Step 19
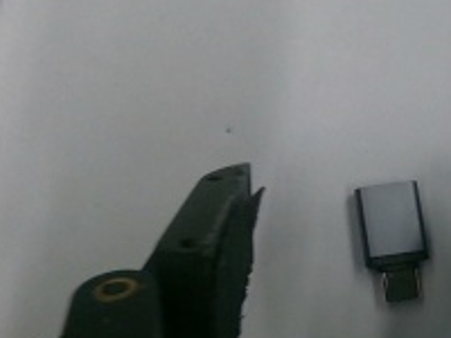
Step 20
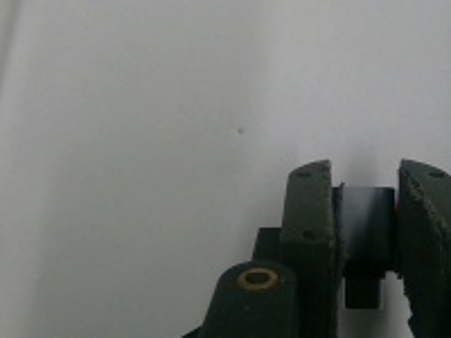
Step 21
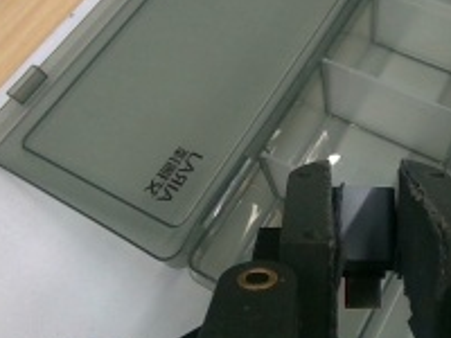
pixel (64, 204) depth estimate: 23.0 cm
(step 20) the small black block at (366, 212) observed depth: 9.3 cm
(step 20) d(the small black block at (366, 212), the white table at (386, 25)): 6.4 cm
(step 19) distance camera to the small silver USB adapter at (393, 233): 10.5 cm
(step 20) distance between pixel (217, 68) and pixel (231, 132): 1.9 cm
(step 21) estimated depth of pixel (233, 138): 23.1 cm
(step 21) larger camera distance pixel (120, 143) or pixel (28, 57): Pixel (28, 57)
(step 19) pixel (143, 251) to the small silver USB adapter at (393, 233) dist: 6.0 cm
